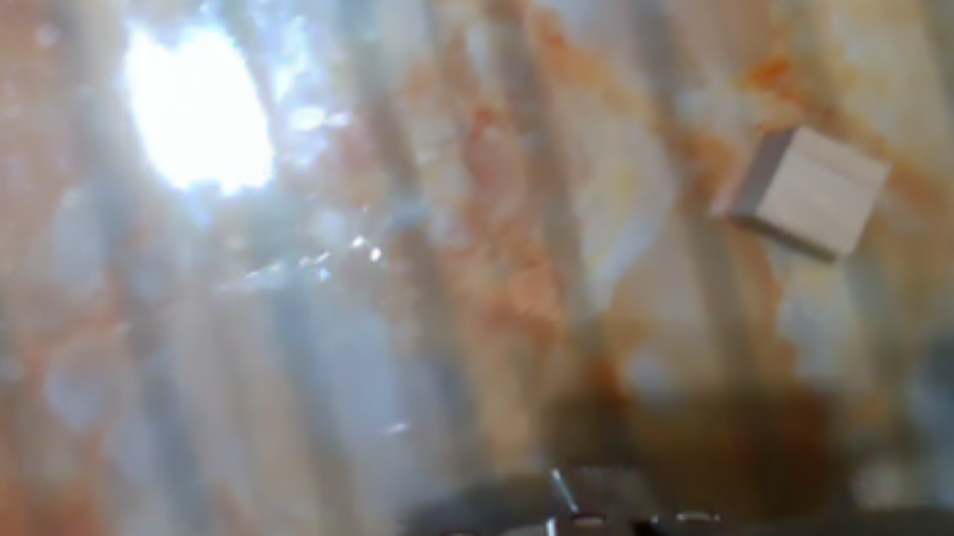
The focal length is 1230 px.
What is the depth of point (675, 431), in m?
0.392
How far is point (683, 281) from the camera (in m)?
0.393
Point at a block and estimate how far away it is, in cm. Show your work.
Pixel: (814, 183)
Opposite edges: (753, 166), (864, 217)
Apparent span = sqrt((864 - 753)^2 + (217 - 166)^2) = 122 px
Physical span: about 3.6 cm
Depth = focal length * physical span / apparent span = 1230 * 3.6 / 122 = 36.3 cm
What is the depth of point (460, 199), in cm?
39.2
